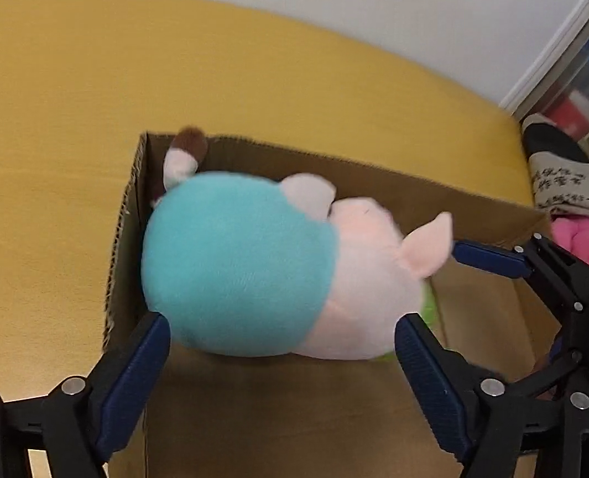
Q: Checking: how far is the yellow table @ (11,174) from my camera right now in millimetres? Reply in plain English.
A: The distance from the camera to the yellow table @ (11,174) comes out to 203 mm.
Q: At what distance from the camera does the cardboard box @ (398,185) appear in millimetres? Reply in plain English.
A: The distance between the lens and the cardboard box @ (398,185) is 252 mm.
Q: So how far away from us is point (125,420) in this picture in millimetres? Reply in plain English.
A: The estimated depth of point (125,420) from the camera is 71 mm.
Q: need distance the yellow table @ (11,174) to the cardboard box @ (398,185)
In millimetres, please. Reply in plain English.
A: The straight-line distance between the yellow table @ (11,174) and the cardboard box @ (398,185) is 316 mm.
